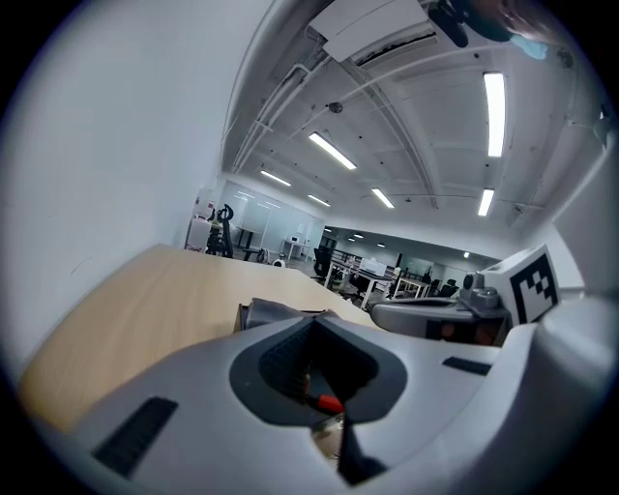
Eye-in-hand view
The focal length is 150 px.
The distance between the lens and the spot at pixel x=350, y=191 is 16.7 ft.
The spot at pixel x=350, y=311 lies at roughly 2.1 ft from the camera.
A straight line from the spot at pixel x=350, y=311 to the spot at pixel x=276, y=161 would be 16.8 ft long.
